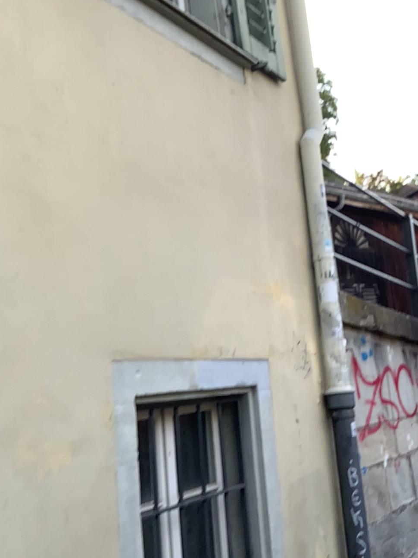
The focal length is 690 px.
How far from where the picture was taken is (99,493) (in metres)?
2.13

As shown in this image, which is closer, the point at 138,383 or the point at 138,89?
the point at 138,383

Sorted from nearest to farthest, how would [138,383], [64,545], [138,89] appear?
[64,545] < [138,383] < [138,89]

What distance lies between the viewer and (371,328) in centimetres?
428

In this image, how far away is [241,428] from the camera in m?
3.00

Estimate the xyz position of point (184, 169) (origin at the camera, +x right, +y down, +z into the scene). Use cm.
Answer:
(-10, -44, 280)

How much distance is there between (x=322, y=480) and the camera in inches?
128

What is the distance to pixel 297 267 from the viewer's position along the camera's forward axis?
3480mm

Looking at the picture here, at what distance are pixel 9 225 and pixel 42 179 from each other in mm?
207

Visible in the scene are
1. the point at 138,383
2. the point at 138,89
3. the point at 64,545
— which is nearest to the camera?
the point at 64,545

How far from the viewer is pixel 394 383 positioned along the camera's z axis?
174 inches

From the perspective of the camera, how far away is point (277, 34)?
12.1 feet

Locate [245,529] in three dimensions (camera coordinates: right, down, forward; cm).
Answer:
(15, 103, 295)

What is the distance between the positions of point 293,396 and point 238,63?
162 centimetres

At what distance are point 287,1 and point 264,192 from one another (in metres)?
1.27

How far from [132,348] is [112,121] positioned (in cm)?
80

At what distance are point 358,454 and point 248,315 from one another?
109 centimetres

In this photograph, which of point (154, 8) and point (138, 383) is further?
point (154, 8)

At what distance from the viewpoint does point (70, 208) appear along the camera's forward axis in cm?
221

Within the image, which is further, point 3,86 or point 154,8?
point 154,8

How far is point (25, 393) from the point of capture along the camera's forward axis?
196 centimetres

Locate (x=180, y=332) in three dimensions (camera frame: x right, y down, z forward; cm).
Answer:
(-10, 20, 261)

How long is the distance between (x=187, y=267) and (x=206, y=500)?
0.94 meters
